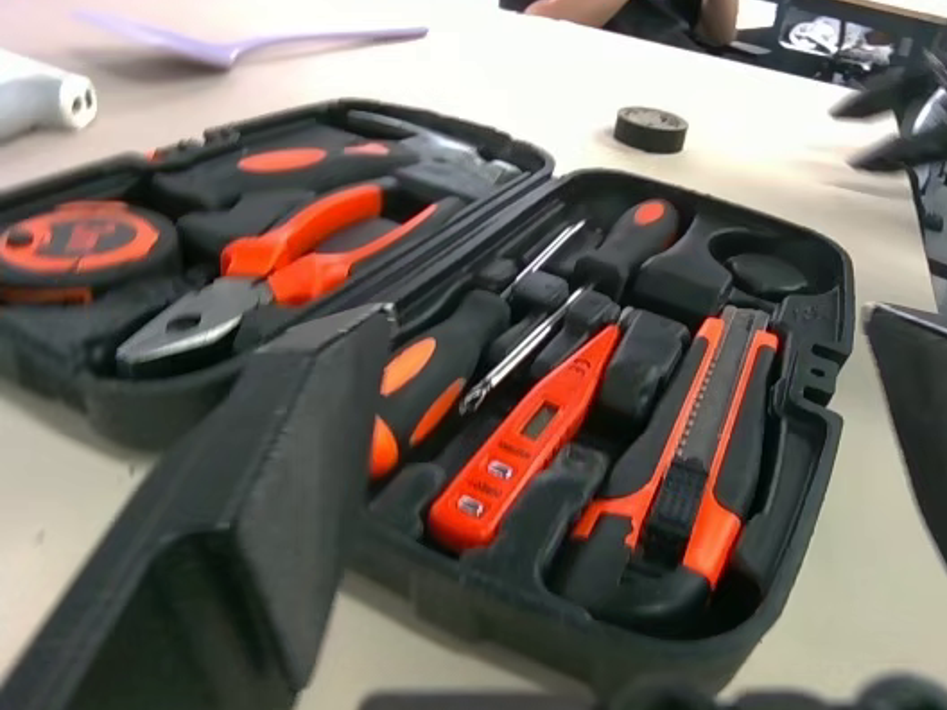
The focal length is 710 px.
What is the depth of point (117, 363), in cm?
19.2
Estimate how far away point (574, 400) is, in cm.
21.2
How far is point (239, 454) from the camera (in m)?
0.065
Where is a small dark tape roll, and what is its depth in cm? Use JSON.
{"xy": [651, 129], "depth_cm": 47.0}
